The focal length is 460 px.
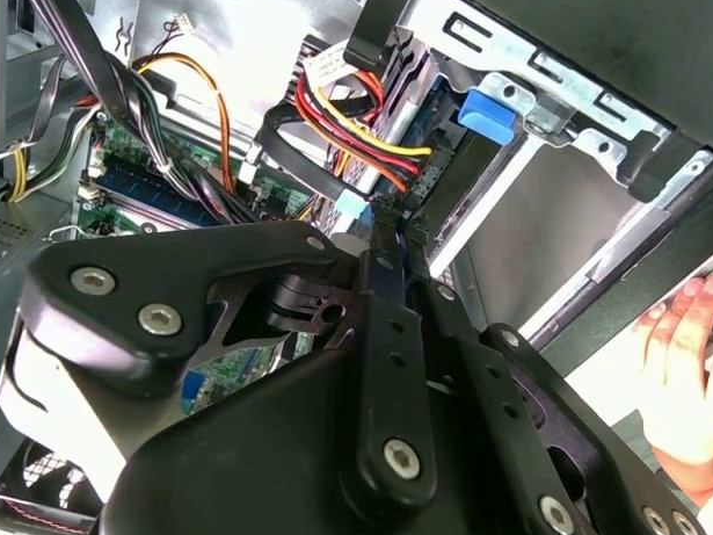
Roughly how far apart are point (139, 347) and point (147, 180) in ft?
0.876

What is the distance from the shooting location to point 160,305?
2.91 inches

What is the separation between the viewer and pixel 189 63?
25.8 cm

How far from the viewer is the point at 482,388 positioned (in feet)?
0.288

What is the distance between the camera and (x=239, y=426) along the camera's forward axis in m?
0.066

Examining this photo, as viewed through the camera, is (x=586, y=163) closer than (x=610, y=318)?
No

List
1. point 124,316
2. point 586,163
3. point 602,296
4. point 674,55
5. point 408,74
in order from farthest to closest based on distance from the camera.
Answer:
1. point 586,163
2. point 408,74
3. point 602,296
4. point 674,55
5. point 124,316

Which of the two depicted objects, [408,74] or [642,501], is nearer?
[642,501]

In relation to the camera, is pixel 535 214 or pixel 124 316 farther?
pixel 535 214

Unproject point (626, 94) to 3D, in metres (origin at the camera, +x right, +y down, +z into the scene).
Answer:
(0.071, -0.046, 0.121)

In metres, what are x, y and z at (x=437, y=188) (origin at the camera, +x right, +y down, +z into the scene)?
(0.028, -0.027, 0.156)

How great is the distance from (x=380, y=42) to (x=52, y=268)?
9.0 cm

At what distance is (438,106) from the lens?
0.146 meters

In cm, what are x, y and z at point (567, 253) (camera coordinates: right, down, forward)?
(9.2, -0.6, 20.1)

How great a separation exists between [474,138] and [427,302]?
0.196 ft

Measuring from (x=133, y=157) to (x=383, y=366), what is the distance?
0.283 metres

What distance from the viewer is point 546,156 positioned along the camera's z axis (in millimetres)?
244

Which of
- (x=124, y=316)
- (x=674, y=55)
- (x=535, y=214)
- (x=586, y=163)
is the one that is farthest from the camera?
(x=535, y=214)

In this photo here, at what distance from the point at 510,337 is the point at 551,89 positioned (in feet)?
0.218

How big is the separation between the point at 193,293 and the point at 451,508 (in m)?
0.054

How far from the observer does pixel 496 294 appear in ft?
0.804

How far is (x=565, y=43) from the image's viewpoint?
0.111 meters

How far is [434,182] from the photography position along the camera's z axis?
0.145 metres
